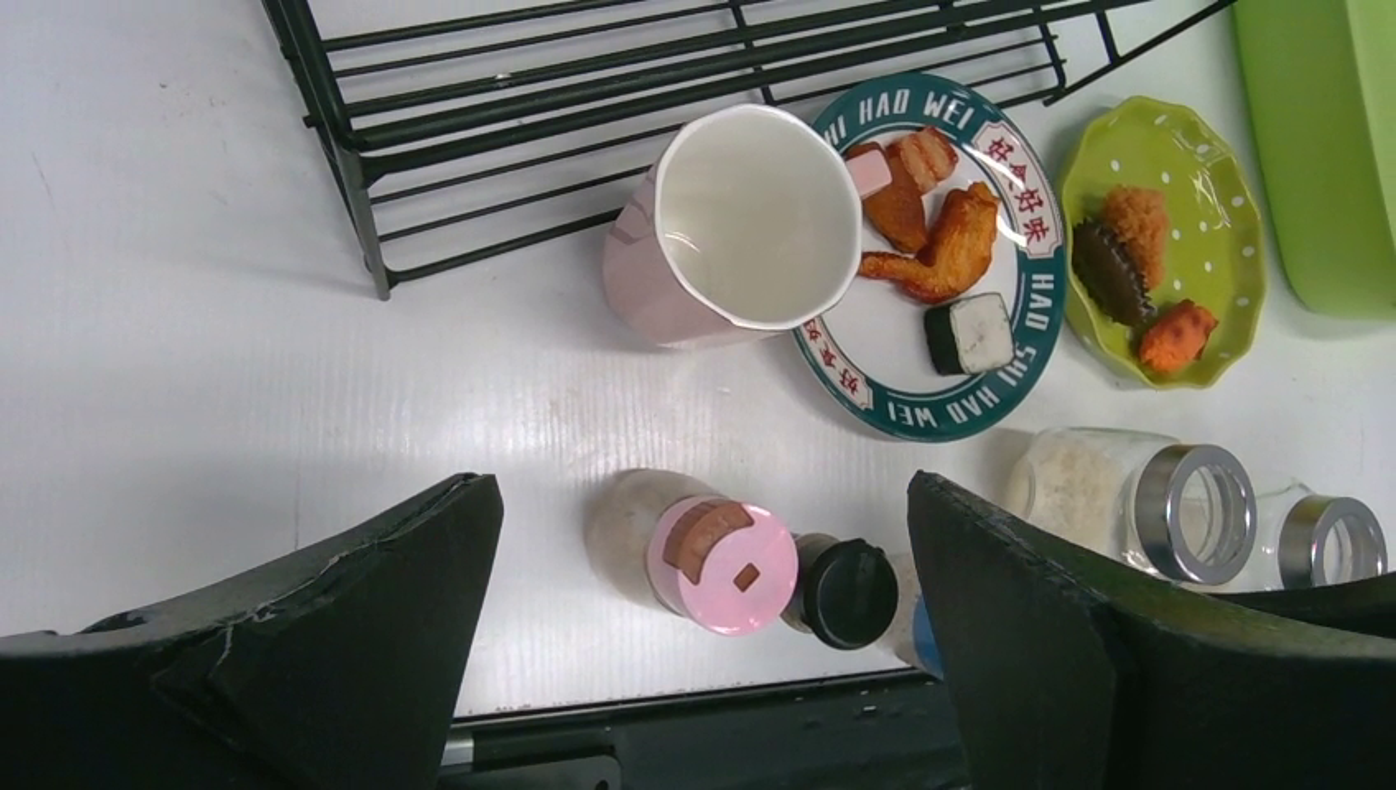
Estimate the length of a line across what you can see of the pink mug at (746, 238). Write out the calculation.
Actual size ≈ 8.5 cm
Opposite edges: (635, 191), (850, 283)
Size in the image = √((850 − 635)² + (283 − 191)²) = 234 px
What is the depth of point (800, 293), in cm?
27.0
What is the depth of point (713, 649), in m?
0.359
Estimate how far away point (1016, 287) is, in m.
0.430
